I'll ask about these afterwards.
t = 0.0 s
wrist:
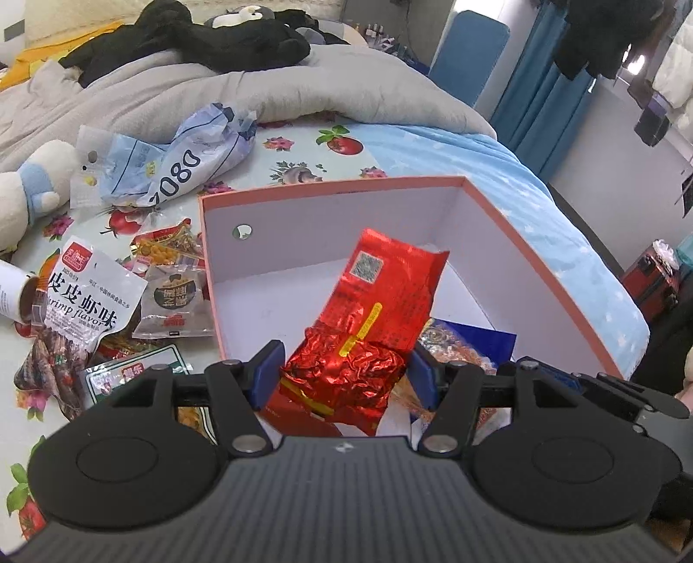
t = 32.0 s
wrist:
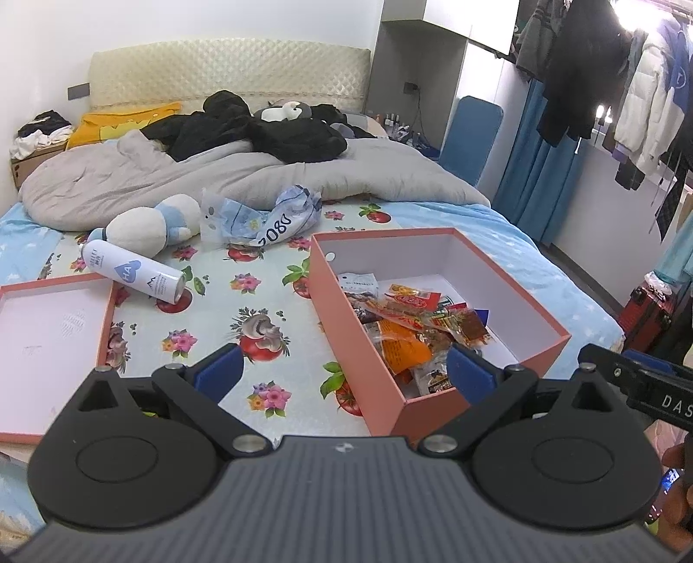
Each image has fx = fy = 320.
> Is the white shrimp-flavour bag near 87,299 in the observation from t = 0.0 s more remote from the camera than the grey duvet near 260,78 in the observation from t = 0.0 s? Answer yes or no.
No.
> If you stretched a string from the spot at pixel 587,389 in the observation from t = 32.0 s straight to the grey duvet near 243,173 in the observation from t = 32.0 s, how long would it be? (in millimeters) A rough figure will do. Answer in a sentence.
distance from the spot at pixel 587,389 in the observation from t = 32.0 s to the grey duvet near 243,173 in the observation from t = 32.0 s is roughly 856mm
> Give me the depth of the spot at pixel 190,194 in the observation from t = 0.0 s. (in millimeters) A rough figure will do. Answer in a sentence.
The z-distance from the camera to the spot at pixel 190,194 in the observation from t = 0.0 s is 410mm.
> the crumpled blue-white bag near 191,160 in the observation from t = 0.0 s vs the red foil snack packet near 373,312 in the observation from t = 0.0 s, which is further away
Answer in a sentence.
Of the crumpled blue-white bag near 191,160 in the observation from t = 0.0 s and the red foil snack packet near 373,312 in the observation from t = 0.0 s, the camera is farther from the crumpled blue-white bag.
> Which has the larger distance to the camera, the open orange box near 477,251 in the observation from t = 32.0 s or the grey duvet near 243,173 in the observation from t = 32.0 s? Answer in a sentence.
Checking the open orange box near 477,251 in the observation from t = 32.0 s against the grey duvet near 243,173 in the observation from t = 32.0 s, the farther from the camera turns out to be the grey duvet.
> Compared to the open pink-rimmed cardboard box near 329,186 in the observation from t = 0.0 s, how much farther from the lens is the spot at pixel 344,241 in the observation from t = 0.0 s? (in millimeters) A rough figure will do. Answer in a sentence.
Seen from the camera, the spot at pixel 344,241 in the observation from t = 0.0 s lies further off than the open pink-rimmed cardboard box near 329,186 in the observation from t = 0.0 s by about 67mm.
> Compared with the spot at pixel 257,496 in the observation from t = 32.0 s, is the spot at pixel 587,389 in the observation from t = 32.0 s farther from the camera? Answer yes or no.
Yes.
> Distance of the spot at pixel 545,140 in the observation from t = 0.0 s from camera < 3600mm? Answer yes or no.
Yes.
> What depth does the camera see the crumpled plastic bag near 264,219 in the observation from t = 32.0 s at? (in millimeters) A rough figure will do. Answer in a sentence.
From where the picture was taken, the crumpled plastic bag near 264,219 in the observation from t = 32.0 s is about 709mm away.
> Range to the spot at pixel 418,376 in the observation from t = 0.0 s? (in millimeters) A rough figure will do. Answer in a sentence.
The z-distance from the camera to the spot at pixel 418,376 in the observation from t = 0.0 s is 115mm.
